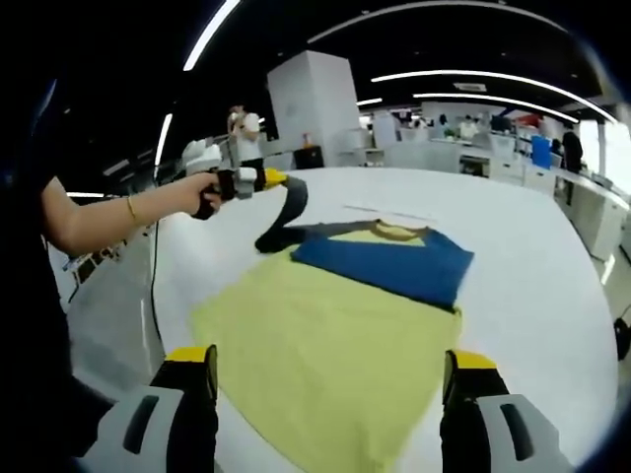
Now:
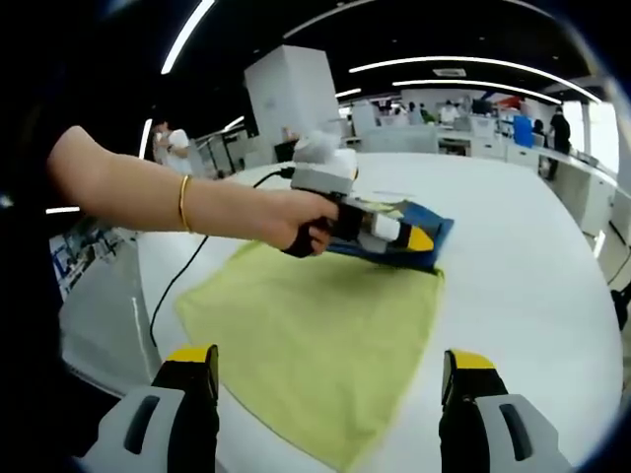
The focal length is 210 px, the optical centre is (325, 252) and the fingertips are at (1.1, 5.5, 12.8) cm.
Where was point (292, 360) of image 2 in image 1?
[304, 385]
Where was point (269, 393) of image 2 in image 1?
[280, 417]
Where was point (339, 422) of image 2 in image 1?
[350, 449]
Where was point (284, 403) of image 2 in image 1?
[295, 428]
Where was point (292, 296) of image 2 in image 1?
[306, 319]
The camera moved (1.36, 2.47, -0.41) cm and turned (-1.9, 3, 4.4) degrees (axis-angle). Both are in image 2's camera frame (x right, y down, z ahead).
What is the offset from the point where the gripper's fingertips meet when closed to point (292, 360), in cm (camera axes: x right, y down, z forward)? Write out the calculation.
Match in image 1: (304, 385)
Lens distortion: too large to triangulate
Depth by eye ≈ 18.7 cm
Right of the camera ≈ -3.3 cm
Down from the camera ≈ 10.7 cm
From the fingertips = (right, down, depth) − fingertips = (-3.3, 10.7, 18.7) − (1.1, 5.5, 12.8) = (-4.4, 5.2, 5.9) cm
Is that point where the fingertips would close? no
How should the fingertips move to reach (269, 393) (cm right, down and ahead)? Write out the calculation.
Match in image 1: (280, 417)
Lens distortion: too large to triangulate
Depth by eye ≈ 16.0 cm
Right of the camera ≈ -5.3 cm
Down from the camera ≈ 13.4 cm
From the fingertips = (right, down, depth) − fingertips = (-5.3, 13.4, 16.0) − (1.1, 5.5, 12.8) = (-6.4, 7.9, 3.2) cm
Is that point where the fingertips would close? no
